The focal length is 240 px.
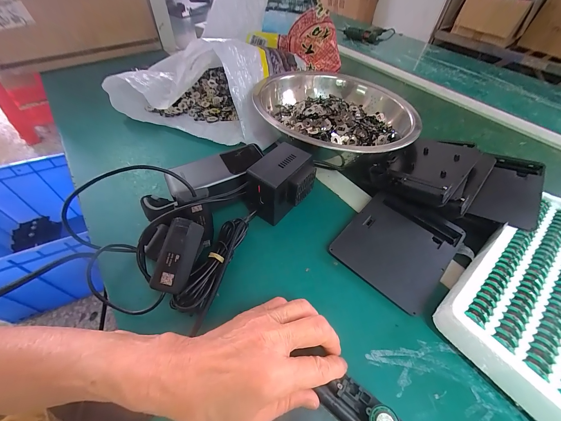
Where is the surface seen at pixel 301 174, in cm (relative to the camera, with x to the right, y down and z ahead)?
(2.4, -4.1, 27.4)

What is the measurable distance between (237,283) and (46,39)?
788 mm

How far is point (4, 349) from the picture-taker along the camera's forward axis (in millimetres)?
199

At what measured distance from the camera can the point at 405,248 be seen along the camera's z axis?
28.1 centimetres

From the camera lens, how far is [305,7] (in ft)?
1.718

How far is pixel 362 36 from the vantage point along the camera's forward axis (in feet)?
2.741

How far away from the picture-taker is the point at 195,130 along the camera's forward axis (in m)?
0.433

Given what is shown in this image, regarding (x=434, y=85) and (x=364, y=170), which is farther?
(x=434, y=85)

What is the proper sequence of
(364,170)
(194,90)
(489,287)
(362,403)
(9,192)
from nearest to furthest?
1. (362,403)
2. (489,287)
3. (364,170)
4. (194,90)
5. (9,192)

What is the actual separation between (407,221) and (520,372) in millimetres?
166

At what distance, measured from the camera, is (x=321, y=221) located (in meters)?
0.308

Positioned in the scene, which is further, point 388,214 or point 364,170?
point 364,170

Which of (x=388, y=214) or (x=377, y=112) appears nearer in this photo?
(x=388, y=214)

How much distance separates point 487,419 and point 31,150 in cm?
247.3

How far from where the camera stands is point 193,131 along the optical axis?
16.88 inches

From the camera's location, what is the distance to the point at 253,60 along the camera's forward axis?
390mm

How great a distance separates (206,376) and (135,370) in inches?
2.14

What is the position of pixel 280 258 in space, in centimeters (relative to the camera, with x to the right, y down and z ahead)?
(0.0, 5.6, 28.2)

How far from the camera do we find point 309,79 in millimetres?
446

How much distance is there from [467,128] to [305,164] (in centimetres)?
42.4

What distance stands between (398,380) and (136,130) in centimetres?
54.0

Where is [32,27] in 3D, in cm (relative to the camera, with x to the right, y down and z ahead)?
(-58.4, -43.1, 56.6)

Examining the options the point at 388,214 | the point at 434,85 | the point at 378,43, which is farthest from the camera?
the point at 378,43
